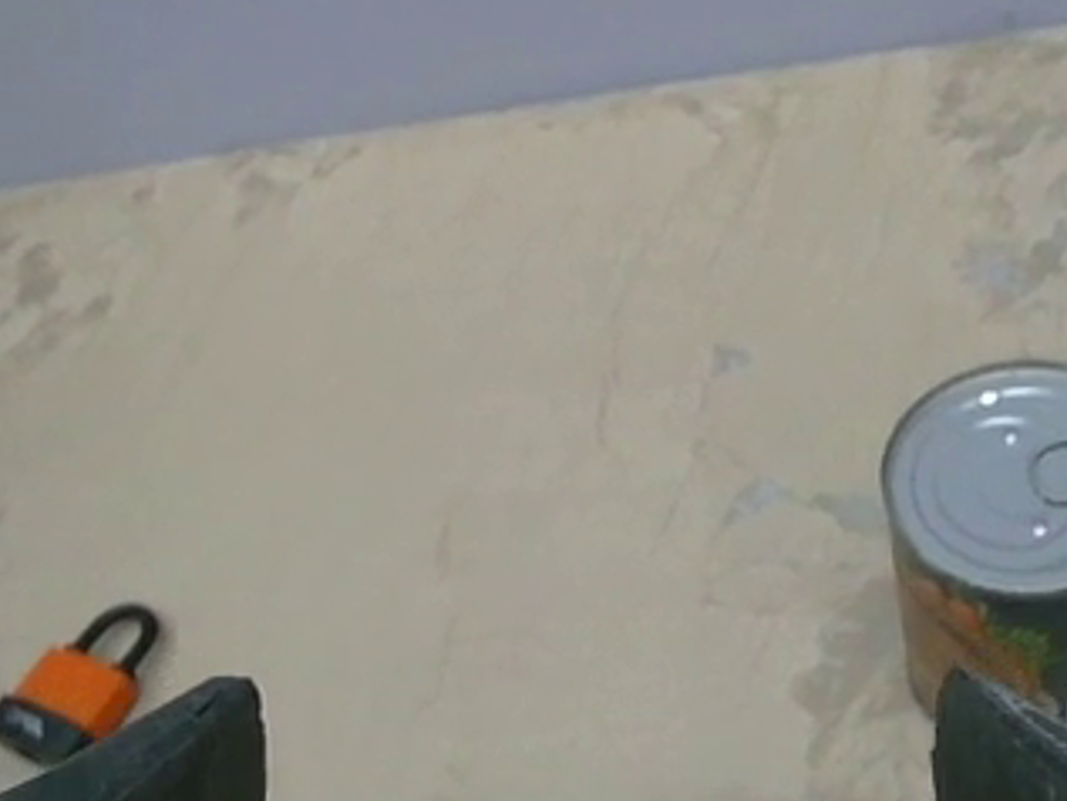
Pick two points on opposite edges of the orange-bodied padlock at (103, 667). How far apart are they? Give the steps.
Physical span ~ 7.2 cm
Edge pixels: (19, 753), (154, 617)
Apparent span = sqrt((154 - 19)**2 + (753 - 617)**2) = 192 px
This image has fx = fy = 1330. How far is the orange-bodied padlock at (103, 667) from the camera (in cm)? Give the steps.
Depth = focal length * physical span / apparent span = 1330 * 7.2 / 192 = 49.9 cm
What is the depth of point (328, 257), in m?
0.633
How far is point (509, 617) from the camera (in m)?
0.494
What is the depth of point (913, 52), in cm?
61.1
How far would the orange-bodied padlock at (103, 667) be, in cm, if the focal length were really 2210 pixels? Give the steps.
Depth = focal length * physical span / apparent span = 2210 * 7.2 / 192 = 82.9 cm
